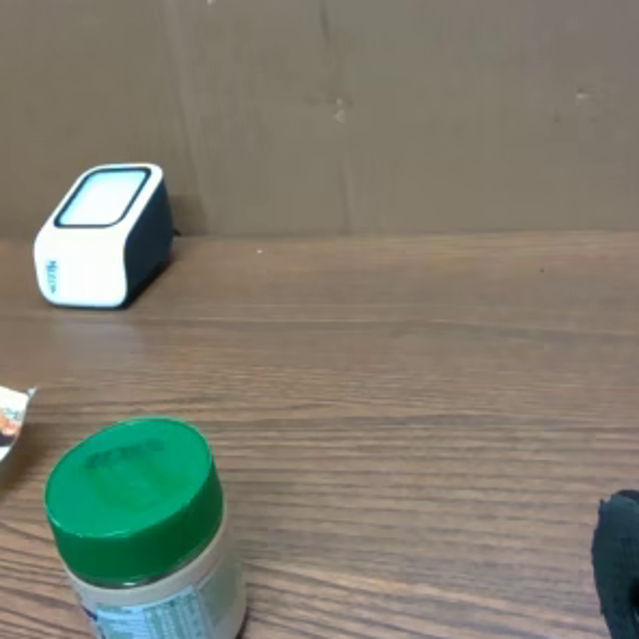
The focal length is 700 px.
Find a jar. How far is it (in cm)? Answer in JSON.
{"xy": [134, 497], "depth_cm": 25.5}
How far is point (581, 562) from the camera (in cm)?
29.7
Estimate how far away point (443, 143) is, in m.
0.589
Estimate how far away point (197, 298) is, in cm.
58.1
